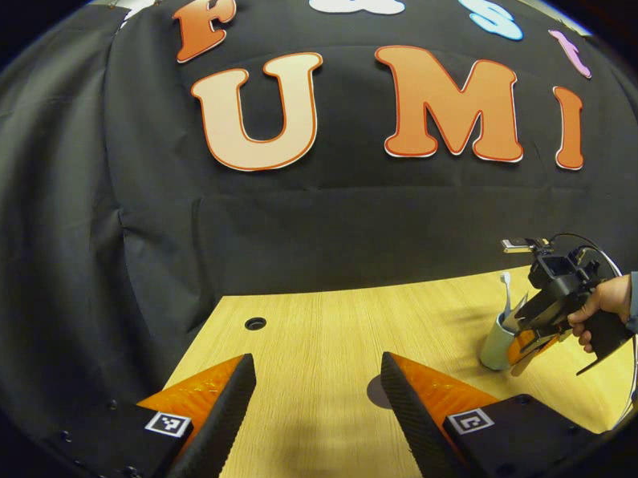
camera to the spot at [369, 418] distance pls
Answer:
31.5 centimetres
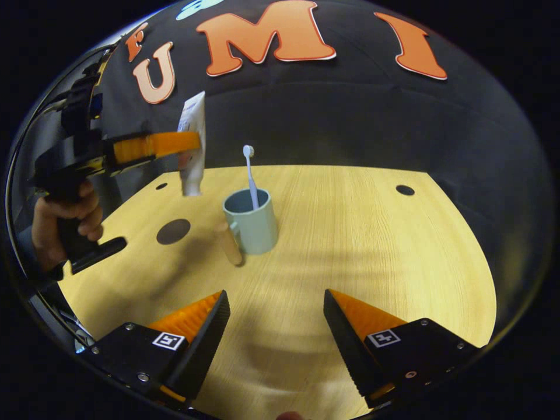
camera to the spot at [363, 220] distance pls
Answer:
34.3 centimetres
